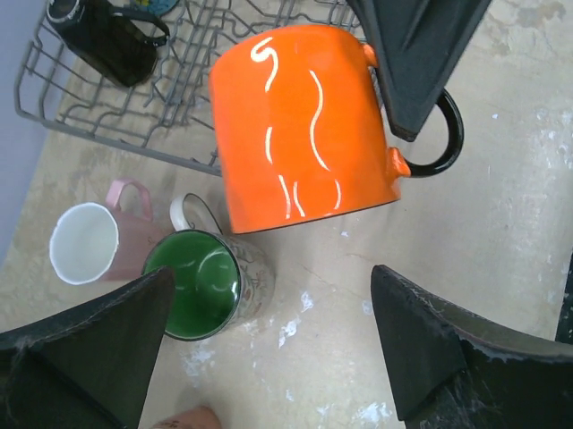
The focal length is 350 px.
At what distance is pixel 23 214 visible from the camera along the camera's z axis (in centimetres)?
51.7

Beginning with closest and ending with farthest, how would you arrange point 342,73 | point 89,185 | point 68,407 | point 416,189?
point 68,407
point 342,73
point 416,189
point 89,185

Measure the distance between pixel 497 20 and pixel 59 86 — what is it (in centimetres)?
58.7

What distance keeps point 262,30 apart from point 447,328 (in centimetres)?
48.2

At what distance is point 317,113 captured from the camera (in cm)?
14.0

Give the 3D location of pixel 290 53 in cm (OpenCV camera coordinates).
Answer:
(0.0, -6.7, 14.1)

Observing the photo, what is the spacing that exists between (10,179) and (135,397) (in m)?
0.537

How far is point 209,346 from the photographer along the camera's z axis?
1.370 ft

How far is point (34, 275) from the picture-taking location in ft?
1.622

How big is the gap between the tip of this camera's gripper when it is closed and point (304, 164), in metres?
0.049

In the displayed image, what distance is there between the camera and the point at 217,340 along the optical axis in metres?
0.417

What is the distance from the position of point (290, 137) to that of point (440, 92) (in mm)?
69

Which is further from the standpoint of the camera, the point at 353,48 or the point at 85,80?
the point at 85,80

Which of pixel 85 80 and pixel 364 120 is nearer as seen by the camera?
pixel 364 120

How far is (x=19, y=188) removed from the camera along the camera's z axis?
1.678ft

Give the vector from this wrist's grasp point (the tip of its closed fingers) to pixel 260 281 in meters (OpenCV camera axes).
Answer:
(-0.023, 0.041, 0.209)

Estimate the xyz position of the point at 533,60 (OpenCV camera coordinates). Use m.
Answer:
(0.269, -0.175, 0.383)

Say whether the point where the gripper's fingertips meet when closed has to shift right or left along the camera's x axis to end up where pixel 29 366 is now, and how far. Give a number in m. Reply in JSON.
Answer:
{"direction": "left", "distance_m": 0.042}

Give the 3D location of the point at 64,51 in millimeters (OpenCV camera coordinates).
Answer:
(-338, -248, 513)

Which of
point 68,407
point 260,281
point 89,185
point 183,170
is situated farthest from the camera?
point 89,185

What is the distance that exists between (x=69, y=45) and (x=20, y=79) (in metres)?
0.087

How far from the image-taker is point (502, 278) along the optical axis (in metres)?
0.357

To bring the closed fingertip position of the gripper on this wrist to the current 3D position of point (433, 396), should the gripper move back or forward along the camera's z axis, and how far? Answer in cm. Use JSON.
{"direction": "back", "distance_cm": 6.1}

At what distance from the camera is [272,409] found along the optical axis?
390 millimetres

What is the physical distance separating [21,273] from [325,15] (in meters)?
0.560

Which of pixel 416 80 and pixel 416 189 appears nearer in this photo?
pixel 416 80

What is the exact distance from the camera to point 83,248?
0.370 m
